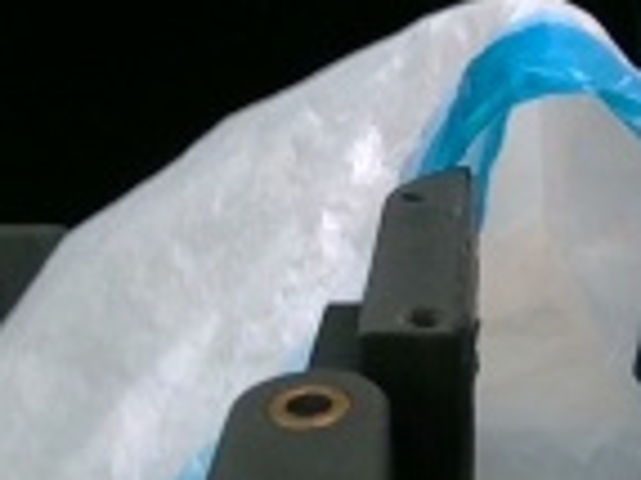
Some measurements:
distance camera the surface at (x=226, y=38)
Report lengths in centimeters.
143.5 cm
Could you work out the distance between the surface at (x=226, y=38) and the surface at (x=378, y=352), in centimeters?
139.5 cm
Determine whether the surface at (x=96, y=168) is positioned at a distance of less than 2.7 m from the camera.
yes
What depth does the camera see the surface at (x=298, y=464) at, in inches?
2.7 in
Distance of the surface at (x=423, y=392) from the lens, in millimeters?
80 mm
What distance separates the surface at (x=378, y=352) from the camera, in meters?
0.080 m
